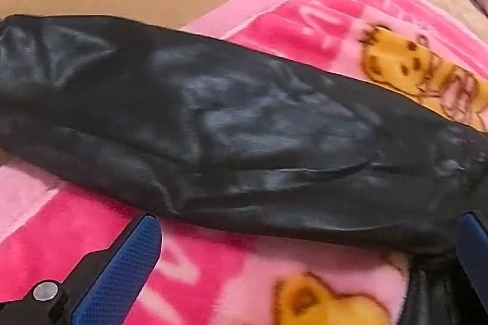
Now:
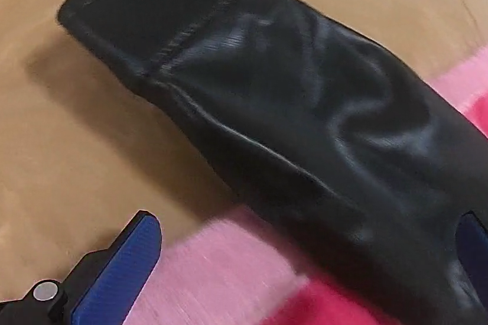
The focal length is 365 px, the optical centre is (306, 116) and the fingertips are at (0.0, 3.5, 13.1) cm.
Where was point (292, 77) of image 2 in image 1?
[21, 65]
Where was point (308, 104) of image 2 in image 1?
[34, 77]
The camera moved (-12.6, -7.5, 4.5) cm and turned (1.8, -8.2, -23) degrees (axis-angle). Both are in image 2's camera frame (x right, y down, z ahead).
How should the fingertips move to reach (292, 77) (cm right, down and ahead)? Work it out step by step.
Match in image 1: (21, 65)
Lens distortion: too large to triangulate
Estimated depth ≈ 16.6 cm
Right of the camera = (x − centre x) × depth ÷ focal length = (292 − 306) × 16.6 ÷ 365 = -0.6 cm
Down from the camera = (y − centre y) × depth ÷ focal length = (77 − 116) × 16.6 ÷ 365 = -1.8 cm
Offset = (right, down, depth) − fingertips = (-0.6, -1.8, 16.6) − (0.0, 3.5, 13.1) = (-0.6, -5.3, 3.5) cm
Is that point where the fingertips would close? no
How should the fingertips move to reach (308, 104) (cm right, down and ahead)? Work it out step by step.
Match in image 1: (34, 77)
Lens distortion: too large to triangulate
Estimated depth ≈ 16.6 cm
Right of the camera = (x − centre x) × depth ÷ focal length = (308 − 306) × 16.6 ÷ 365 = 0.1 cm
Down from the camera = (y − centre y) × depth ÷ focal length = (104 − 116) × 16.6 ÷ 365 = -0.5 cm
Offset = (right, down, depth) − fingertips = (0.1, -0.5, 16.6) − (0.0, 3.5, 13.1) = (0.1, -4.0, 3.5) cm
Is that point where the fingertips would close? no
